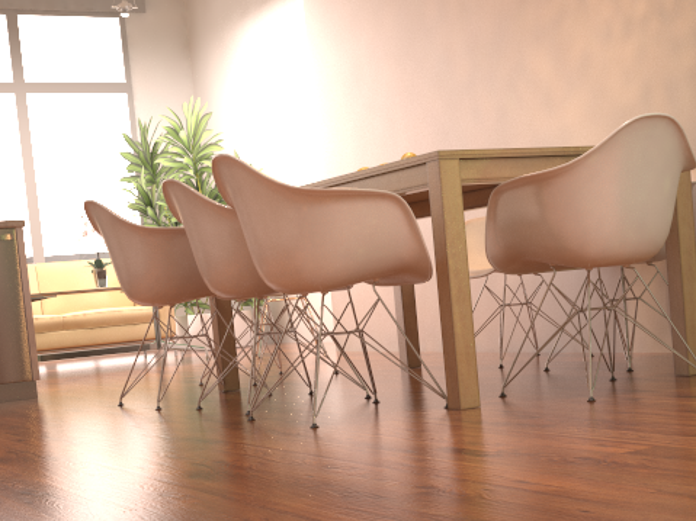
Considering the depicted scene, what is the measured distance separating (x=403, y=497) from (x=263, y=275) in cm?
178

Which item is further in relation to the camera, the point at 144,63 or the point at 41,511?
the point at 144,63

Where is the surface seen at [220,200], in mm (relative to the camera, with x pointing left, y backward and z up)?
(1099, -11294, 504)

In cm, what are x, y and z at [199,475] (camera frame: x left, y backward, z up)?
(35, -304, -51)

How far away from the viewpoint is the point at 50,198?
1183 cm

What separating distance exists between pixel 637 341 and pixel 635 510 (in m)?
3.85

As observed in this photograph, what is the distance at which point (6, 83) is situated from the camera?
11721 mm

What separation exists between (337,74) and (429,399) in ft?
13.8

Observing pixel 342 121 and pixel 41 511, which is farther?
pixel 342 121

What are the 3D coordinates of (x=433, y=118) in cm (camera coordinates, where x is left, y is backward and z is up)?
(-49, -731, 79)

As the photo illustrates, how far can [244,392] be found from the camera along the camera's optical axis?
18.4ft

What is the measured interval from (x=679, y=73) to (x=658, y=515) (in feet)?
12.5

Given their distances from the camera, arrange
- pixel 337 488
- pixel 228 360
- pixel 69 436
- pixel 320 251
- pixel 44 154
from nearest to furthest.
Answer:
pixel 337 488
pixel 320 251
pixel 69 436
pixel 228 360
pixel 44 154

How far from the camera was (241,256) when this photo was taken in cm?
461

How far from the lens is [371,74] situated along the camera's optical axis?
7.92 metres

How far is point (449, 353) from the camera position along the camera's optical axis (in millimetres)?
4020

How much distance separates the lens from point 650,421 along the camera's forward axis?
3.25 meters

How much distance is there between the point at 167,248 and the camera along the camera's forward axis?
17.0ft

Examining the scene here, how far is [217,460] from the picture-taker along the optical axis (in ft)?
10.8

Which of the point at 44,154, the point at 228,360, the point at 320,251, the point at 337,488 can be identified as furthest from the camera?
the point at 44,154

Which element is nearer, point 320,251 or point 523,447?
point 523,447

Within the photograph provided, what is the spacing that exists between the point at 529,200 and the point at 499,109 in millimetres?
2731

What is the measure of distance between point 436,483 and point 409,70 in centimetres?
519
